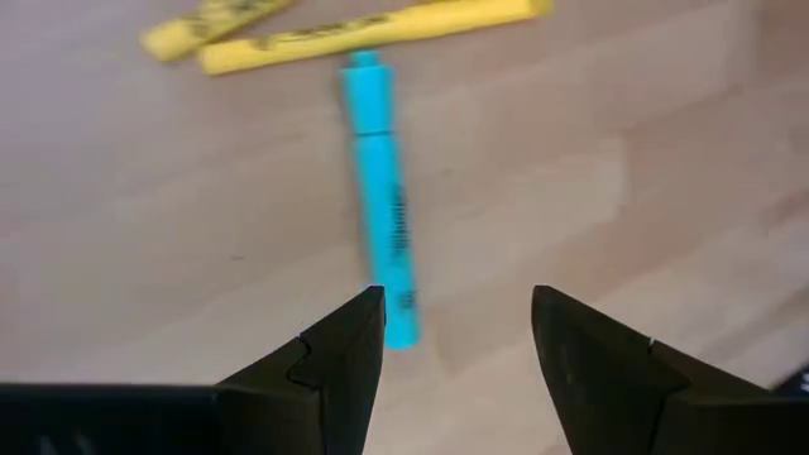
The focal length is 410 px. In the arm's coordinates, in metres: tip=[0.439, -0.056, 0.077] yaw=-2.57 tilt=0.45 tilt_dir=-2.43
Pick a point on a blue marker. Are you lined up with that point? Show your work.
Blue marker: pixel (383, 196)
Spot straight below the gripper: (355, 230)
Error right in the image ≈ 0.008 m
Error up in the image ≈ 0.018 m
Image right, in the arm's axes = (cos(yaw), sin(yaw)) = (cos(-2.57), sin(-2.57)) = (-0.841, -0.541)
Image up, in the arm's axes = (-sin(yaw), cos(yaw)) = (0.541, -0.841)
Move = error right · image right + error up · image up = 0.008 · (-0.841, -0.541) + 0.018 · (0.541, -0.841) = (0.003, -0.019) m
New position = tip + move = (0.439, -0.056) + (0.003, -0.019) = (0.442, -0.075) m
Distance to move = √(0.003² + (-0.019)²) = 0.019 m
Lined up (within 0.02 m)? 0.019 < 0.02, so yes
